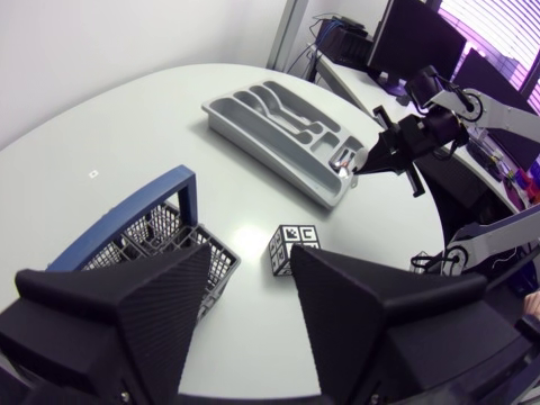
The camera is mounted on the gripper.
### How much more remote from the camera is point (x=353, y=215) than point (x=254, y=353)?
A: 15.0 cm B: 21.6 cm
B

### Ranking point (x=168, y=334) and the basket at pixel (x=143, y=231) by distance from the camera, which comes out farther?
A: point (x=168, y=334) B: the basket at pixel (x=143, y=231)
B

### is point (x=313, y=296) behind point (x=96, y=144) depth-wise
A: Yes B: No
B

